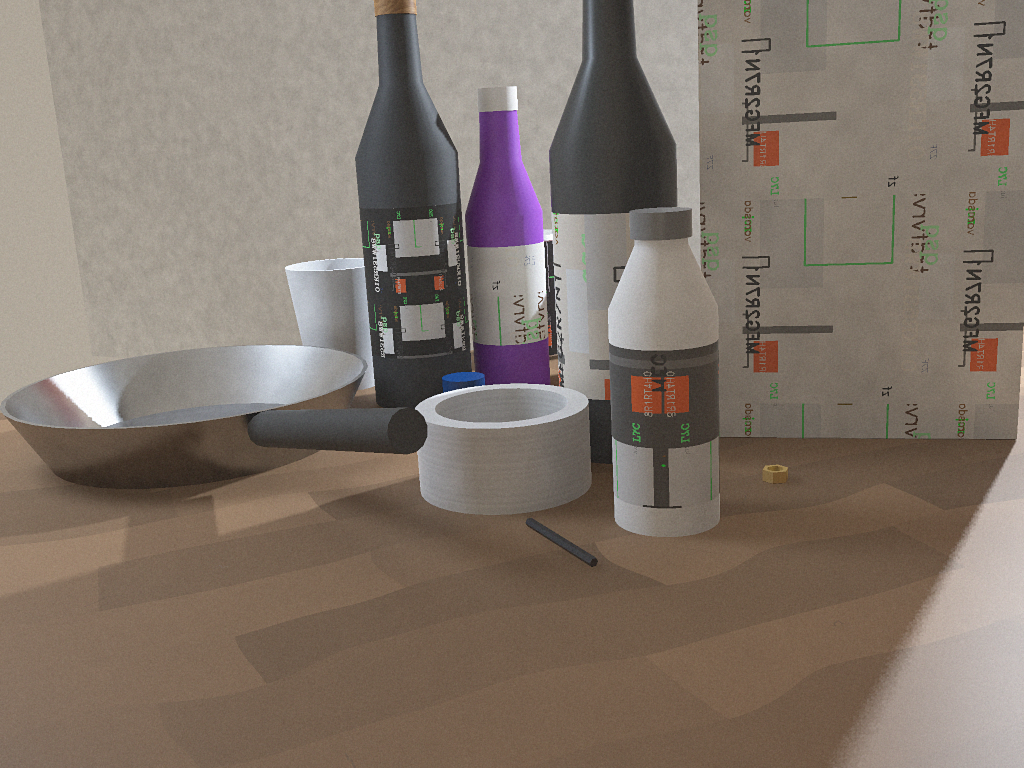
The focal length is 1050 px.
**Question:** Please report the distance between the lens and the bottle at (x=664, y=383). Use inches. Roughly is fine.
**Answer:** 20

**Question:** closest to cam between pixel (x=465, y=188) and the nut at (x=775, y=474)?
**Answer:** nut at (x=775, y=474)

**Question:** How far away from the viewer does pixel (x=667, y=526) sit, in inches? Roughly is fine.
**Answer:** 20

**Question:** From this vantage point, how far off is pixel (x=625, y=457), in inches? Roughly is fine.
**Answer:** 20

